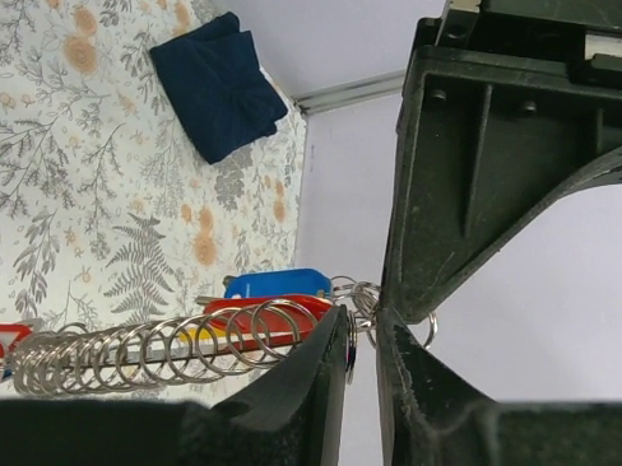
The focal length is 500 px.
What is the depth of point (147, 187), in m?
0.576
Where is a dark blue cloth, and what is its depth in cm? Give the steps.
Location: (226, 106)
Edges: (193, 32), (246, 143)
Span in pixels = sqrt((246 - 193)^2 + (143 - 32)^2) = 123 px
Real span ≈ 16.3 cm
Depth = focal length * real span / span in pixels = 500 * 16.3 / 123 = 66.3 cm
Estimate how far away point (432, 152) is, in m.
0.163
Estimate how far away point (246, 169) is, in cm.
78.1
